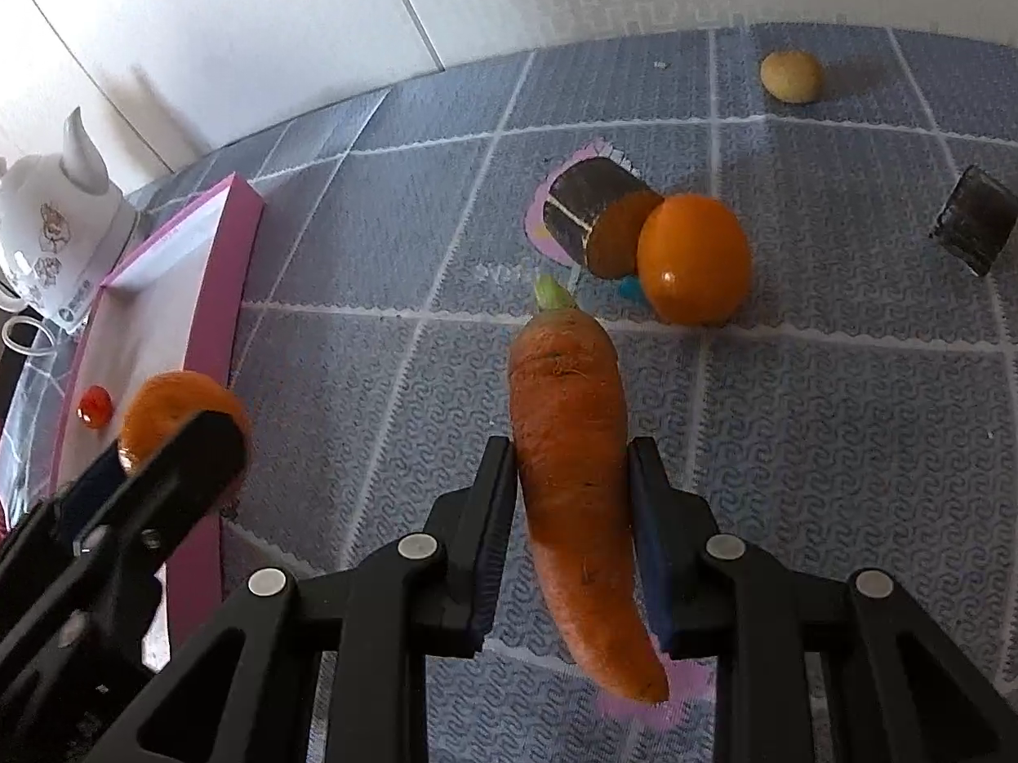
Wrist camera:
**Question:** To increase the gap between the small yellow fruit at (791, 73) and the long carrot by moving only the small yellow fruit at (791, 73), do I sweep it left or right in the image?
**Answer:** right

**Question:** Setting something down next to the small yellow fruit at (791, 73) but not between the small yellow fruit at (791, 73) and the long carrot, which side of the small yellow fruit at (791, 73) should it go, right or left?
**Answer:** right

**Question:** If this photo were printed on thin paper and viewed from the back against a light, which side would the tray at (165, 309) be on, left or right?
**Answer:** right

